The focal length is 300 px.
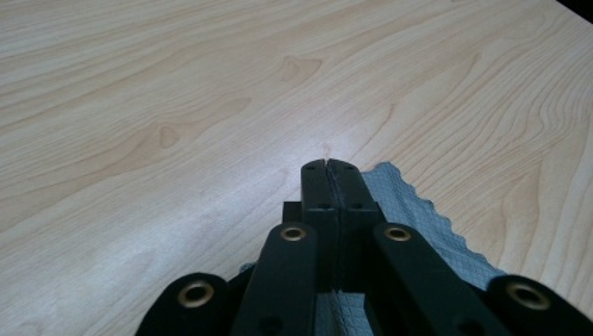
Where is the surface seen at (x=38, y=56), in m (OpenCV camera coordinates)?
(-0.169, -0.073, 0.198)

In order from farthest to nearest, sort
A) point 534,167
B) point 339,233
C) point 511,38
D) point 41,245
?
point 511,38 > point 534,167 > point 41,245 > point 339,233

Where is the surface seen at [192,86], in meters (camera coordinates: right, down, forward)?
(-0.070, -0.055, 0.204)

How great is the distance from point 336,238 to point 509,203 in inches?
6.63

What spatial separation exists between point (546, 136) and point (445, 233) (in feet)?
0.430

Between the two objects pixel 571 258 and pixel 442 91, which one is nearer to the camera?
pixel 571 258

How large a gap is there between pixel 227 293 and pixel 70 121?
0.581ft

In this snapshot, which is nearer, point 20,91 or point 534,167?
point 20,91

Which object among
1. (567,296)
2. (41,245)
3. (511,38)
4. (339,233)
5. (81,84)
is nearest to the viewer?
(339,233)

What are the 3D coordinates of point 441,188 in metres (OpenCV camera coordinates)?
(0.092, 0.013, 0.194)

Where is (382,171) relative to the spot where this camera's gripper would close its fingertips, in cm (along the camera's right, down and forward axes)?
(4.4, -0.5, 7.8)

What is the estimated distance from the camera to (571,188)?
0.685ft

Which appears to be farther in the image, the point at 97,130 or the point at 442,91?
the point at 442,91

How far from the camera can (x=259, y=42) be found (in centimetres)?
23.3

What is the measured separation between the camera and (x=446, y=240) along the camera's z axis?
0.575 ft

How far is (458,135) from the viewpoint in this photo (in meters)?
0.217

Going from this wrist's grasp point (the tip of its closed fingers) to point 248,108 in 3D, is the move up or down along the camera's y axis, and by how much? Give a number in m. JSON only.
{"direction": "up", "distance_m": 0.047}

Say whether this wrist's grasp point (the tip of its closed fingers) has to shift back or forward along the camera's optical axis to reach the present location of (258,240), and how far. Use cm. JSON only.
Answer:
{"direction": "forward", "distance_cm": 4.8}

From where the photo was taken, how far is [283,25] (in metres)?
0.247

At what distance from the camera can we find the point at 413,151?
204 mm

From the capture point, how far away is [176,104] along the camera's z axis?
19.6cm

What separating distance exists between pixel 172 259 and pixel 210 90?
11.2cm

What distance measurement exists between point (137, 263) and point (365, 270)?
0.389ft

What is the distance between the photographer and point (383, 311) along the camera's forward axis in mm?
69

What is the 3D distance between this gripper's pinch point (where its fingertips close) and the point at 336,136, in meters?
0.093

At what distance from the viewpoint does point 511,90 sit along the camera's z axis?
9.79 inches

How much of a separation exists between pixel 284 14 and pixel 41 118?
0.616 ft
